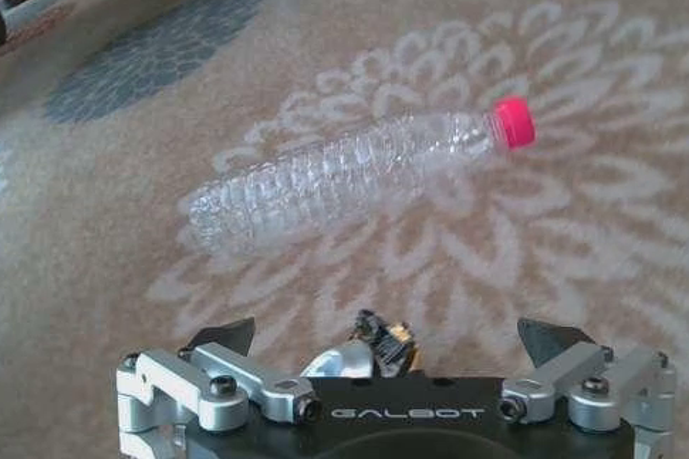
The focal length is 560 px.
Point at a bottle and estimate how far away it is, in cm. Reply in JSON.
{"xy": [318, 186], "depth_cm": 35.3}
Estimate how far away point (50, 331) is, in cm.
42.7
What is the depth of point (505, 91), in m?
0.442
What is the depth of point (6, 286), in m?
0.503
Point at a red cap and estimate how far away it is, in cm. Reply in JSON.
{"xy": [512, 111], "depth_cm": 34.3}
